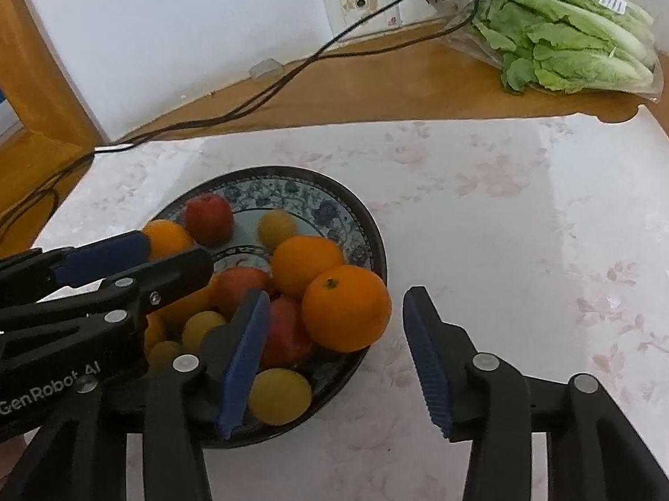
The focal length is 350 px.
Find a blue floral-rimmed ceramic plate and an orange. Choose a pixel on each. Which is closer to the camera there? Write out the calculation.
Blue floral-rimmed ceramic plate: pixel (320, 204), depth ≈ 20.8 cm
Orange: pixel (345, 312), depth ≈ 12.3 cm
Comparison: 12.3 < 20.8
Answer: orange
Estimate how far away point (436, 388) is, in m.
0.078
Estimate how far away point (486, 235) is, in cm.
18.2
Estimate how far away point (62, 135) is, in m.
0.351
